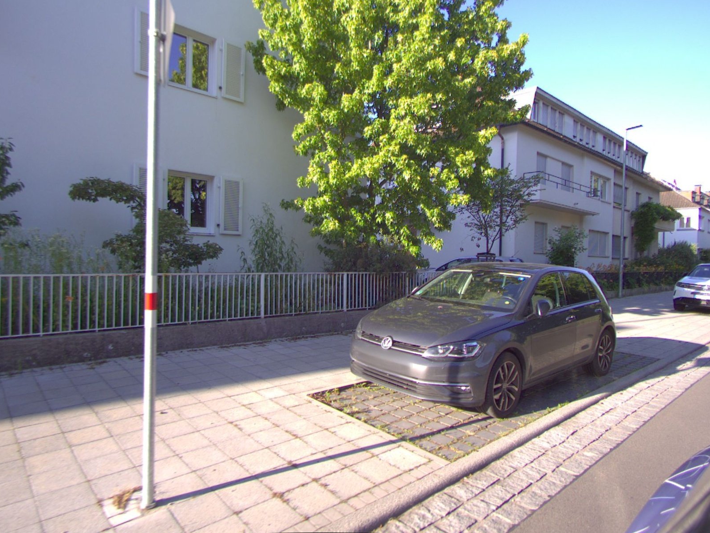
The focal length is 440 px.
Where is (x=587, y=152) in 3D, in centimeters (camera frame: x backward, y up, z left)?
(-2398, 578, -1217)

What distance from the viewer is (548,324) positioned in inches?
194

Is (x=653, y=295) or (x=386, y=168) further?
(x=653, y=295)

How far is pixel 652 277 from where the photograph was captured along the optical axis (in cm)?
2372

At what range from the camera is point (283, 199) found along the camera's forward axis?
1073 cm

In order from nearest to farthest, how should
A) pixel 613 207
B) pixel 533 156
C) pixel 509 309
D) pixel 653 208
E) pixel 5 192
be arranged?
pixel 509 309
pixel 5 192
pixel 533 156
pixel 613 207
pixel 653 208

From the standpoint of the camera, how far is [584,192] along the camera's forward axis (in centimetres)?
2412

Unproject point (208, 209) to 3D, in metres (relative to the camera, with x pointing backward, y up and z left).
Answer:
(-9.58, 1.22, 3.27)

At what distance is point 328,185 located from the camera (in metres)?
9.39

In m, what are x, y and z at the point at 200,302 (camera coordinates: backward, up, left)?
(-6.80, -0.55, 2.43)

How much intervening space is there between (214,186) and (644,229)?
96.9 ft

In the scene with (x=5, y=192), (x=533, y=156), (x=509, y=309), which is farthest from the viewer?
(x=533, y=156)

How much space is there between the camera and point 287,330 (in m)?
7.64

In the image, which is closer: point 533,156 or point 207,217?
point 207,217

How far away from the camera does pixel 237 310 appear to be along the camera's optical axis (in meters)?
7.17

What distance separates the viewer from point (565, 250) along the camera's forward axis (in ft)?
61.2

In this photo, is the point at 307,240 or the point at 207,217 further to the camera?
the point at 307,240

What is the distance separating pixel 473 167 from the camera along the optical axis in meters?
10.4

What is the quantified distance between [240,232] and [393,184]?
3.59 m

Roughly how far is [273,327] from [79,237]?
12.8 feet

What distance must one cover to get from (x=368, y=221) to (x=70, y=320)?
6.33m

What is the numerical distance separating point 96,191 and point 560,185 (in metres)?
21.1

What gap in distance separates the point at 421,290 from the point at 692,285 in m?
13.8
